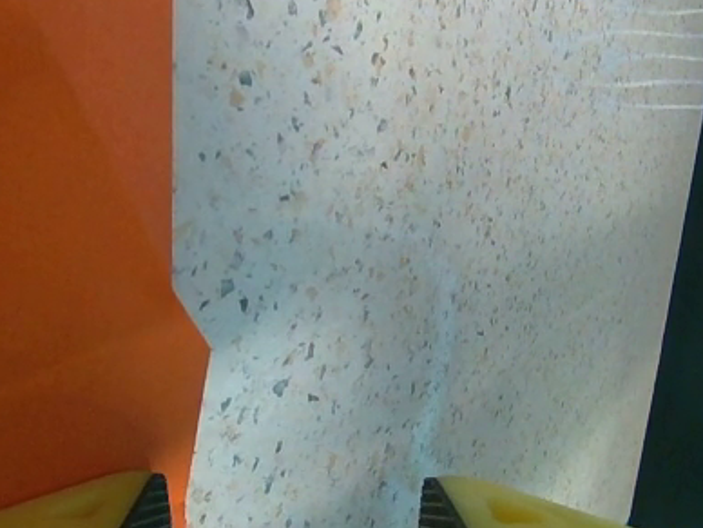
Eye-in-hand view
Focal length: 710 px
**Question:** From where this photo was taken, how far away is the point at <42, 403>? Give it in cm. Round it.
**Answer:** 8 cm

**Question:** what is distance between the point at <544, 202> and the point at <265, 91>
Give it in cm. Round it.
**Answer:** 15 cm

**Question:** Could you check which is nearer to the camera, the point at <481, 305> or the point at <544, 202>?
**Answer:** the point at <481, 305>

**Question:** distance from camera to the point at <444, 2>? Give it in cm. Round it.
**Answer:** 15 cm

